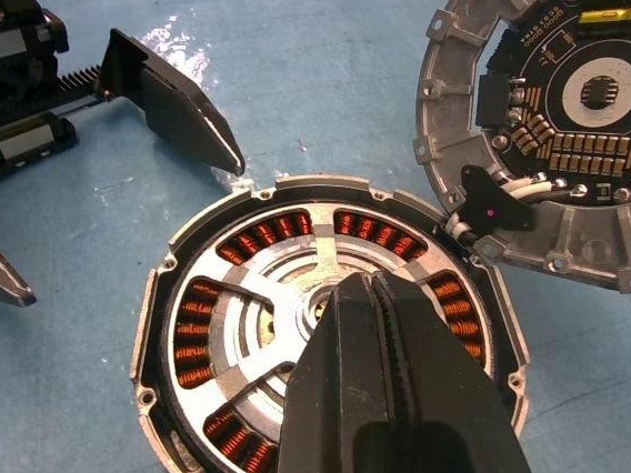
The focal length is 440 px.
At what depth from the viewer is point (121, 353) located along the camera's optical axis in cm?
13.9

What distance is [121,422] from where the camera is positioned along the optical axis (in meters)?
0.127

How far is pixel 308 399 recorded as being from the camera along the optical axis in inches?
2.52

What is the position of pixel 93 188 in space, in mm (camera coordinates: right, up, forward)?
(-89, 19, 176)

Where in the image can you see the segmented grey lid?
(574,116)

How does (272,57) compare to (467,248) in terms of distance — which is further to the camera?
(272,57)

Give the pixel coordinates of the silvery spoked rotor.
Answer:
(260, 326)

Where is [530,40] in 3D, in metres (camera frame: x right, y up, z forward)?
(0.056, 0.051, 0.114)

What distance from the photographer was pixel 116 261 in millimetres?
158

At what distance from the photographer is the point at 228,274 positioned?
0.114m

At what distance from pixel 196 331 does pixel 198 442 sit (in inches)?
1.06

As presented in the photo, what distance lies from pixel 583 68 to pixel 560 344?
3.50 inches

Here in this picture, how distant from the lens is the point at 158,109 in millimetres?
173

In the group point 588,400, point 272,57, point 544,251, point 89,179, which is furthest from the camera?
point 272,57

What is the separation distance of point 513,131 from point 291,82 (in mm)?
130

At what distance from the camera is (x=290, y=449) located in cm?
5.7

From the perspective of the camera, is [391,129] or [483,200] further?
[391,129]

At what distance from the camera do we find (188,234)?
118 mm

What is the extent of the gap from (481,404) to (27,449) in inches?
4.94
